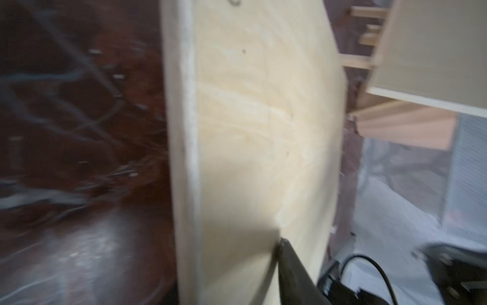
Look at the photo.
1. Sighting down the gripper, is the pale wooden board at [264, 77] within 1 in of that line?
no
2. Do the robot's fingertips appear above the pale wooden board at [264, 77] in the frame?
no
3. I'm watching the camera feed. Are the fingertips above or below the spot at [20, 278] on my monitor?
above
